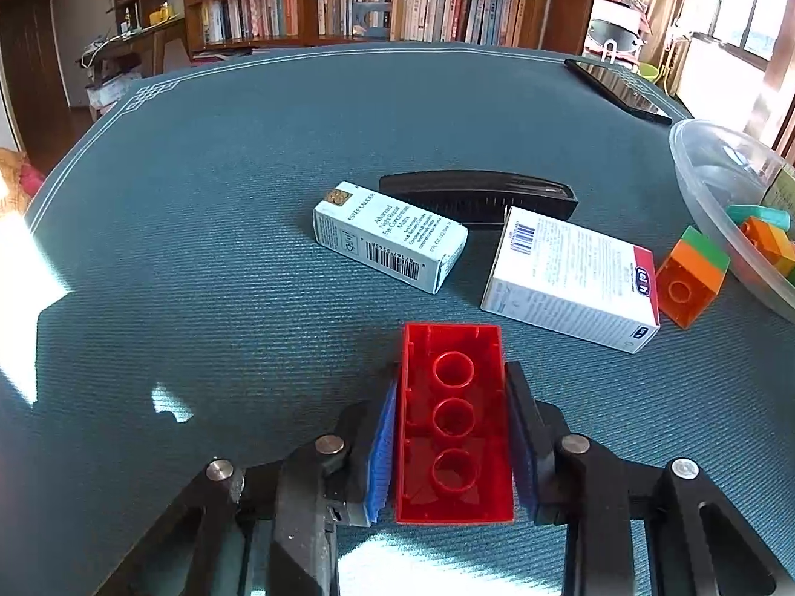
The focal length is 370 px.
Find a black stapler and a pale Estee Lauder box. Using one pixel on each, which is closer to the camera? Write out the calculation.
Black stapler: pixel (477, 190), depth ~ 17.3 cm
Pale Estee Lauder box: pixel (387, 235), depth ~ 15.1 cm
Compare the depths: 15.1 < 17.3
Closer to the camera: pale Estee Lauder box
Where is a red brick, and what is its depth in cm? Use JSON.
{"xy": [452, 426], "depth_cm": 10.5}
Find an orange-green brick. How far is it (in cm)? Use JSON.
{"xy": [692, 275], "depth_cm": 14.9}
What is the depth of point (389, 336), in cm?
14.7
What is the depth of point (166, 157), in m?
0.22
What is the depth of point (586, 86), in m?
0.39
